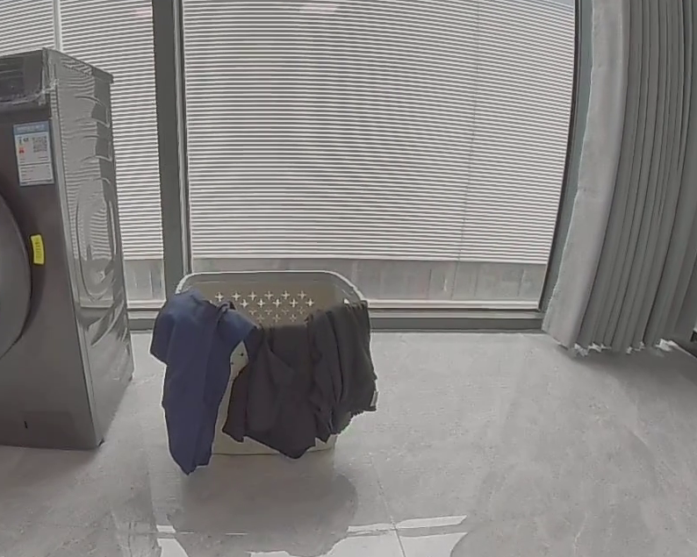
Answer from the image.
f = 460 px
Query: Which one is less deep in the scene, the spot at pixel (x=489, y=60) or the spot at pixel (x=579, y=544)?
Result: Weighing the spot at pixel (x=489, y=60) against the spot at pixel (x=579, y=544) for camera distance, the nearer is the spot at pixel (x=579, y=544).
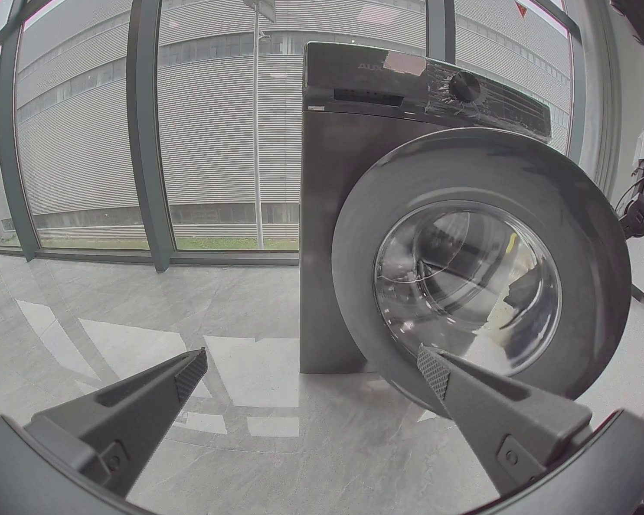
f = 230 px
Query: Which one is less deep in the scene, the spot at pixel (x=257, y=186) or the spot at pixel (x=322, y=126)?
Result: Weighing the spot at pixel (x=257, y=186) against the spot at pixel (x=322, y=126) for camera distance, the nearer is the spot at pixel (x=322, y=126).
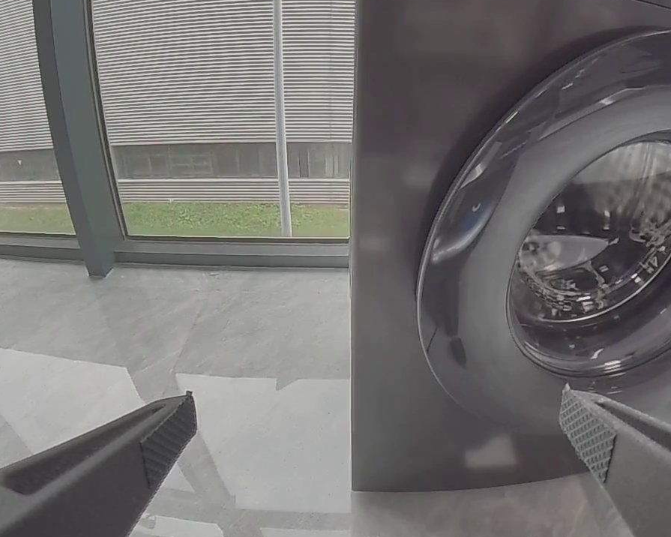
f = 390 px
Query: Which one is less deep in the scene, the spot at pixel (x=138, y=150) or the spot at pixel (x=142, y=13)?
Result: Weighing the spot at pixel (x=138, y=150) against the spot at pixel (x=142, y=13) for camera distance, the nearer is the spot at pixel (x=142, y=13).
